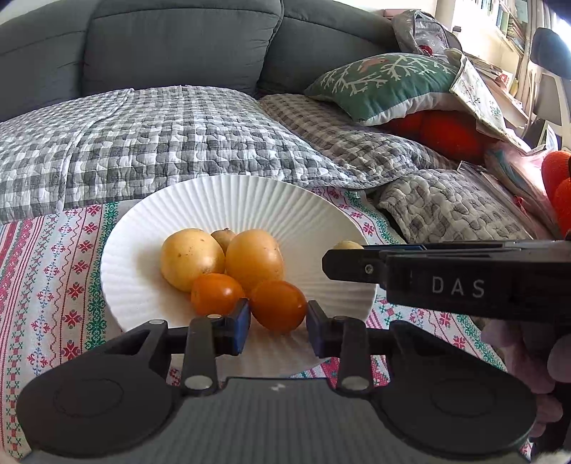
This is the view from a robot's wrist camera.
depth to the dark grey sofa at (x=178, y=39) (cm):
53.4
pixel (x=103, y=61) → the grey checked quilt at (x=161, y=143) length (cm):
57.5
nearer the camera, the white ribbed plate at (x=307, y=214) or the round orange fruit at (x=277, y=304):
round orange fruit
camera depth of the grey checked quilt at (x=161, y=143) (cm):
28.9
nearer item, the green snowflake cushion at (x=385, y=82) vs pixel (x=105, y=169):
pixel (x=105, y=169)
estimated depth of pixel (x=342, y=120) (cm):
49.9
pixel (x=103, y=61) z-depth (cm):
50.0
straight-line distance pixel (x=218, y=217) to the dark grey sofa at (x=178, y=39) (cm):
64.4
